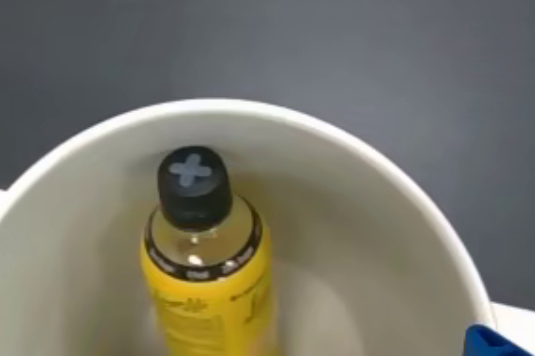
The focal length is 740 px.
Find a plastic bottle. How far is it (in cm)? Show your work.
Position in the image: (213, 310)
Edge pixels: (149, 294), (270, 280)
Apparent size = sqrt((270 - 149)^2 + (294 - 280)^2) = 122 px
Physical size ≈ 5.7 cm
Depth = focal length * physical size / apparent size = 740 * 5.7 / 122 = 34.6 cm
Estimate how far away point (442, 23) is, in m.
1.262
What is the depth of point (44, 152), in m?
1.302
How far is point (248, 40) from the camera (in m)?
1.308
